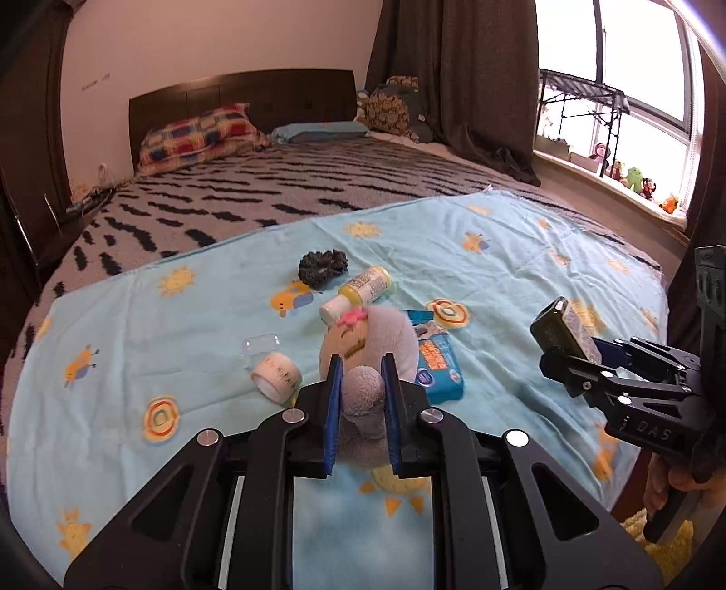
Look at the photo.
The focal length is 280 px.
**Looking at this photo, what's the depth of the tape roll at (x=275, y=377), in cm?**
roughly 18.3 centimetres

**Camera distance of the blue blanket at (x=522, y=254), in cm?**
roughly 38.1 centimetres

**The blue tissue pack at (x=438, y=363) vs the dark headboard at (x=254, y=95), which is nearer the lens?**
the blue tissue pack

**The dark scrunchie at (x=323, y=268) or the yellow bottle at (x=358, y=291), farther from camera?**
the dark scrunchie

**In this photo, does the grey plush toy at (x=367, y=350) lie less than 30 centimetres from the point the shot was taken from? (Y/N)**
Y

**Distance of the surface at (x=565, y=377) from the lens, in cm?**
roughly 13.1 centimetres

